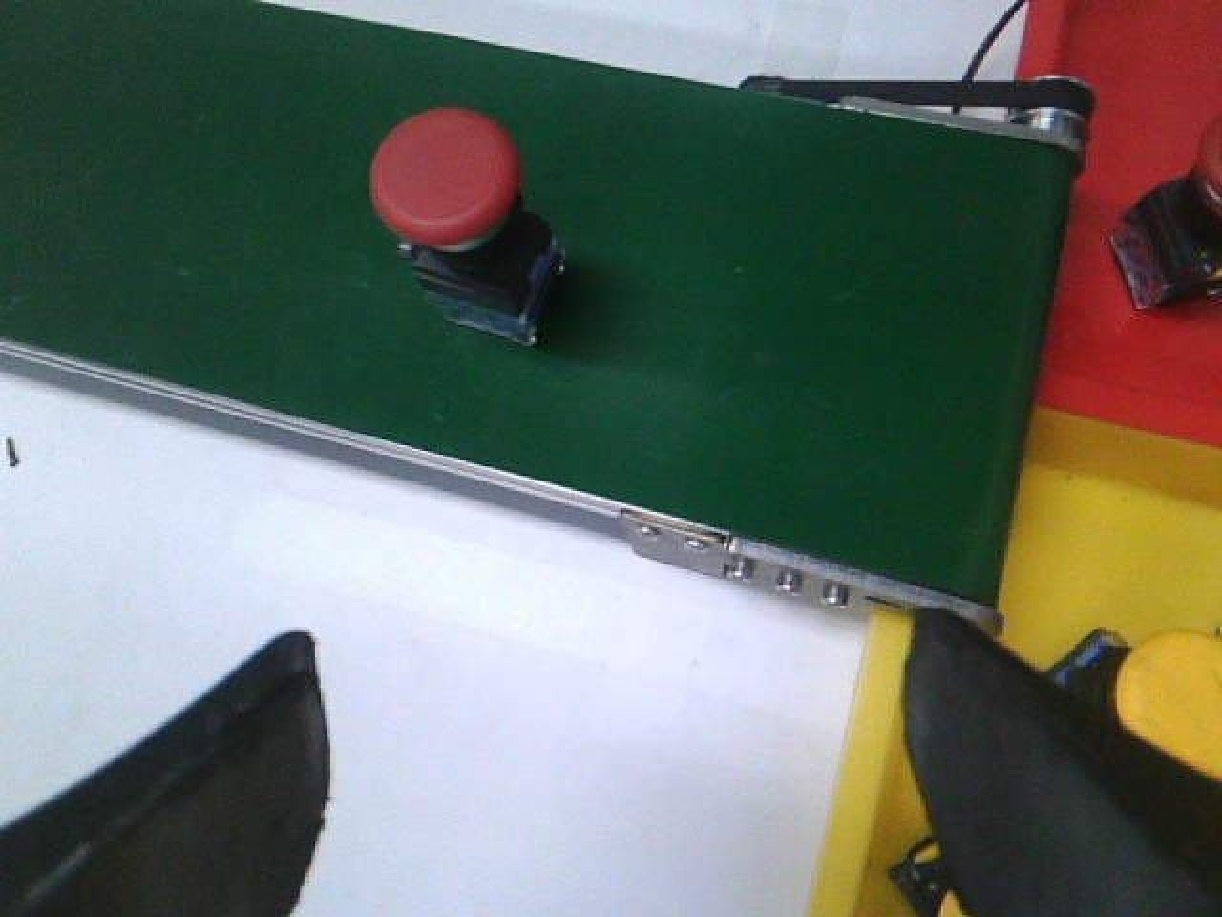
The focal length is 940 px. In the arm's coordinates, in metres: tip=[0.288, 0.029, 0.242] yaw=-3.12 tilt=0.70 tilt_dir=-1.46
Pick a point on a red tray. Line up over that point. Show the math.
Red tray: at (1121, 363)
Going straight down, the gripper lands at: (675, 744)
Error right in the image: about 0.168 m
Error up in the image: about 0.130 m
Image right, in the arm's axes = (cos(yaw), sin(yaw)) = (cos(-3.12), sin(-3.12)) = (-1.000, -0.022)
Image up, in the arm's axes = (-sin(yaw), cos(yaw)) = (0.022, -1.000)
Move = error right * image right + error up * image up = 0.168 * (-1.000, -0.022) + 0.130 * (0.022, -1.000) = (-0.165, -0.134) m
New position = tip + move = (0.288, 0.029) + (-0.165, -0.134) = (0.123, -0.105) m
Distance to move = sqrt((-0.165)^2 + (-0.134)^2) = 0.213 m
Lined up before the move (within 0.02 m)? 0.213 >= 0.02, so no
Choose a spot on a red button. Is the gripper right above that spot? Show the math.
Red button: at (447, 167)
Going straight down, the gripper lands at: (675, 744)
Error right in the image: about -0.046 m
Error up in the image: about 0.130 m
Image right, in the arm's axes = (cos(yaw), sin(yaw)) = (cos(-3.12), sin(-3.12)) = (-1.000, -0.022)
Image up, in the arm's axes = (-sin(yaw), cos(yaw)) = (0.022, -1.000)
Move = error right * image right + error up * image up = -0.046 * (-1.000, -0.022) + 0.130 * (0.022, -1.000) = (0.049, -0.129) m
New position = tip + move = (0.288, 0.029) + (0.049, -0.129) = (0.337, -0.100) m
Distance to move = sqrt(0.049^2 + (-0.129)^2) = 0.138 m
Lined up (within 0.02 m)? 0.138 >= 0.02, so no
